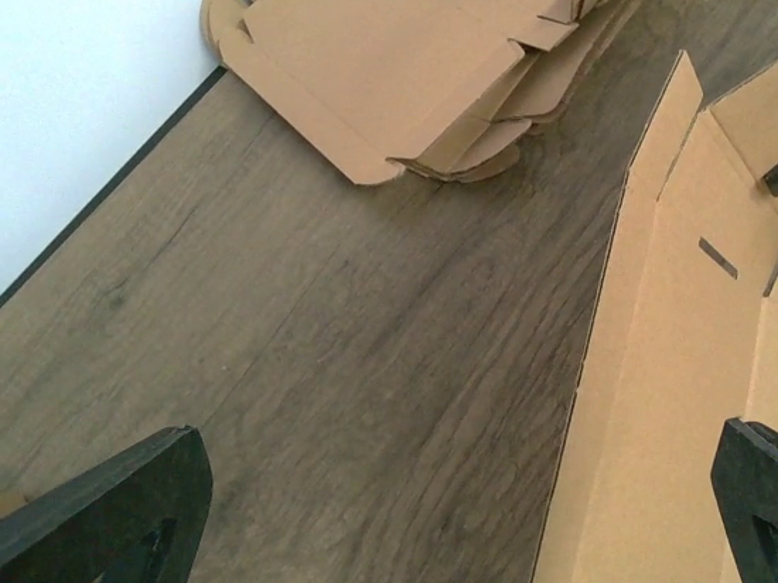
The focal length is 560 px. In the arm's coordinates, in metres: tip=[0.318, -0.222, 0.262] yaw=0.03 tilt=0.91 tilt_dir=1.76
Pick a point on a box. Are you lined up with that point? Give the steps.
Box: pixel (705, 337)
Where the gripper would land, going straight down: (553, 507)
Gap right in the image ~ 0.072 m
Gap up in the image ~ 0.057 m
Image right, in the arm's axes = (cos(yaw), sin(yaw)) = (cos(0.03), sin(0.03)) = (1.000, 0.030)
Image up, in the arm's axes = (-sin(yaw), cos(yaw)) = (-0.030, 1.000)
Move = gap right * image right + gap up * image up = 0.072 * (1.000, 0.030) + 0.057 * (-0.030, 1.000) = (0.070, 0.059) m
Target = tip + move = (0.318, -0.222) + (0.070, 0.059) = (0.388, -0.163) m
Length of the move = sqrt(0.070**2 + 0.059**2) = 0.092 m
Lined up (within 0.02 m)? 0.092 >= 0.02, so no
